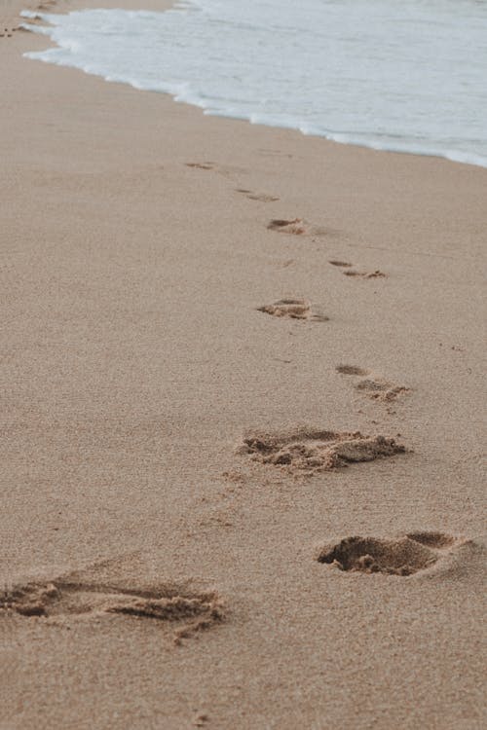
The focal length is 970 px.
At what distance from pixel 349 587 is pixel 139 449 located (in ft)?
1.90

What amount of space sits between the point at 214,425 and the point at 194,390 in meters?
0.17

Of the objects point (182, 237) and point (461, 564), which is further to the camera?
point (182, 237)

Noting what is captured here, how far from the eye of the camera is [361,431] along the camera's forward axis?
219 cm

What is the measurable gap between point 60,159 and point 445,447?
2.61 m

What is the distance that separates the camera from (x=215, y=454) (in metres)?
2.06

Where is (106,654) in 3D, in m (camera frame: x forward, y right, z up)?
(1.45, -0.20, -0.43)

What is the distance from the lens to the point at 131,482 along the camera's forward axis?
1.91 metres

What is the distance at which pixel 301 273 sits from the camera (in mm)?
3154

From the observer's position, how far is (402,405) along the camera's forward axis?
2.35 meters

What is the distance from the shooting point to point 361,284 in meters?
3.13

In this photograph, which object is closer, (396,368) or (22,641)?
(22,641)

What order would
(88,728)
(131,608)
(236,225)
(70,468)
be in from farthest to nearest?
(236,225), (70,468), (131,608), (88,728)

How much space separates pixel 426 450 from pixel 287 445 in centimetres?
31

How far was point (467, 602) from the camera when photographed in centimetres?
166

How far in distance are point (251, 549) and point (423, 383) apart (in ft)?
2.92

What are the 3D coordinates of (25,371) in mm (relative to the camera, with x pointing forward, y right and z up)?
(2305, -517, -15)

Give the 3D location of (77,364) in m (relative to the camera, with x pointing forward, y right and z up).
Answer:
(2.37, -0.41, 0.00)

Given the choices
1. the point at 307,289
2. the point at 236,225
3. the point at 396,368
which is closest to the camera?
the point at 396,368

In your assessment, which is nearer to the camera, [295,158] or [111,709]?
[111,709]

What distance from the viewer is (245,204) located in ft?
12.5

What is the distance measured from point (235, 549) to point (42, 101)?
13.8 ft

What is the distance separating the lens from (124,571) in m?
1.65
